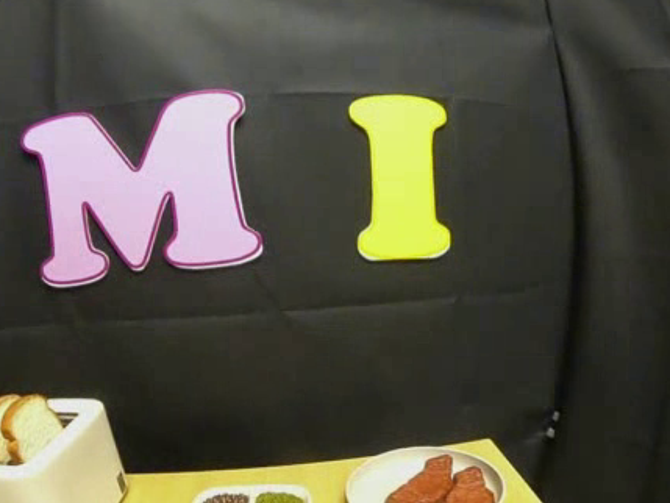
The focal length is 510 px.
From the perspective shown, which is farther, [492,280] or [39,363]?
[492,280]

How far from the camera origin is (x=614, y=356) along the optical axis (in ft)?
2.734

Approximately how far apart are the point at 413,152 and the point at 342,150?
123mm

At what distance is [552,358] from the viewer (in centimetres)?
92.2

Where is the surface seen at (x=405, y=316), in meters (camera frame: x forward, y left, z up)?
(0.833, -0.121, -0.121)

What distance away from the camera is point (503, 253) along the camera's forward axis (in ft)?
2.882

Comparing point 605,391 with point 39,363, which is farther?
point 605,391

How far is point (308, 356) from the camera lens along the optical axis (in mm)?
792

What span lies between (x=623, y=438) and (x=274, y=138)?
0.883 meters

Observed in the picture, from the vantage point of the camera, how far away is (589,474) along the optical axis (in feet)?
2.747

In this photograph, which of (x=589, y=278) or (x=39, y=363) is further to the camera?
(x=589, y=278)

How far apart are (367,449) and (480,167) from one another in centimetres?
60.4

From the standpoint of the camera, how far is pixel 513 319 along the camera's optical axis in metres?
0.890

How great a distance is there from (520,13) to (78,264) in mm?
1007

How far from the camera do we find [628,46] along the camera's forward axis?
2.523ft

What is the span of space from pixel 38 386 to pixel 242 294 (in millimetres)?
386

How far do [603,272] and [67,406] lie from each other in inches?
37.33

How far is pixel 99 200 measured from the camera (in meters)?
0.698

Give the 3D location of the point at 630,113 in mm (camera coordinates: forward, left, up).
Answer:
(796, -563, 318)

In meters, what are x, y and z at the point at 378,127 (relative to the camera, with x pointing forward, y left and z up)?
(0.812, -0.077, 0.237)

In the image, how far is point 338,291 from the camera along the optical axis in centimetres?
80.0
